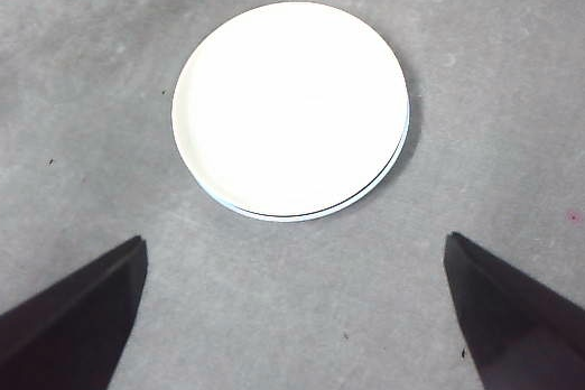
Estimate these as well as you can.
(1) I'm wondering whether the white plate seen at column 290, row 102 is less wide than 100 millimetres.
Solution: no
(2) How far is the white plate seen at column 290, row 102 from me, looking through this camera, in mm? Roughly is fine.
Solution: 464
